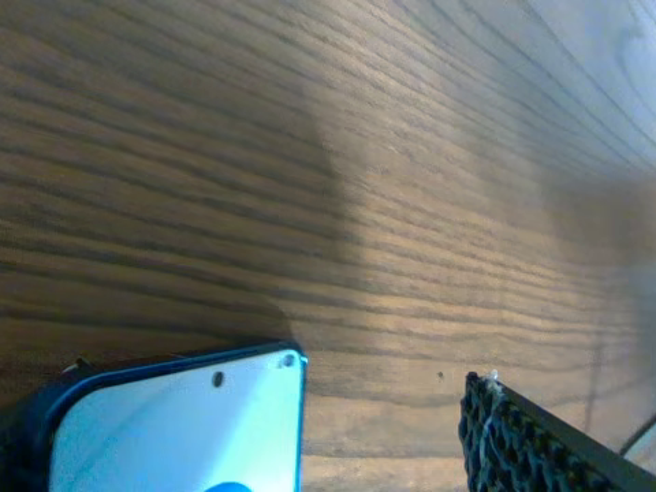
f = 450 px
The phone at (x=183, y=424) is positioned to the gripper's left.
In tool coordinates, the vertical delta from the gripper's pointing axis to the phone at (x=183, y=424) is 0.2 in down.
